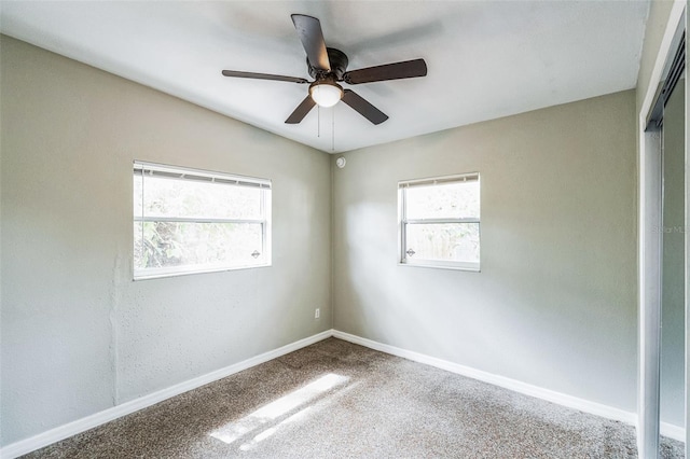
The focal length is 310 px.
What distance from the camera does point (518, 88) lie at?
2318 millimetres

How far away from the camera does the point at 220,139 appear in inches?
115

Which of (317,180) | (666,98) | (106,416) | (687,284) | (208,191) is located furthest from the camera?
(317,180)

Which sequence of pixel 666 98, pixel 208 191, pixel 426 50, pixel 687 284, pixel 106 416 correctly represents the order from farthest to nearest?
pixel 208 191
pixel 106 416
pixel 426 50
pixel 666 98
pixel 687 284

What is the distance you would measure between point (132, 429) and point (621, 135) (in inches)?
163

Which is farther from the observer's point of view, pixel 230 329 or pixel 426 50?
pixel 230 329

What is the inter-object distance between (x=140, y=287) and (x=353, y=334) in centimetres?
248

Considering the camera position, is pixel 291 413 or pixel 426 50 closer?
pixel 426 50

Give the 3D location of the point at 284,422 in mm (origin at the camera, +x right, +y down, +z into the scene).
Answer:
(-449, 1427, 2254)

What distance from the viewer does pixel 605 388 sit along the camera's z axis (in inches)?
93.0

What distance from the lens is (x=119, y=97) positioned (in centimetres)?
229

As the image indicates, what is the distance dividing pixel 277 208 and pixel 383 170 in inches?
52.3

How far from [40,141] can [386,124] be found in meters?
2.66

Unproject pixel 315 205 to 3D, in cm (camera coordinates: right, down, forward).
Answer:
(-39, -32, 397)

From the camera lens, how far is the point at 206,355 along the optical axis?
111 inches

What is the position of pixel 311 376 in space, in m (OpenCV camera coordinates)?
(-0.33, 1.44, 2.98)

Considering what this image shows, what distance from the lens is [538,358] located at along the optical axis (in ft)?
8.66

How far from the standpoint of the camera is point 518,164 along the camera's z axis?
275cm

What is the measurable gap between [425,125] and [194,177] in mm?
2281

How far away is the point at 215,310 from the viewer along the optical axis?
2898 mm

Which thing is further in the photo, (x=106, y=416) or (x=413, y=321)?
(x=413, y=321)

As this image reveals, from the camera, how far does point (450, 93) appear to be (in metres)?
2.41

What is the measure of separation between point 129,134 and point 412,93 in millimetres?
2216
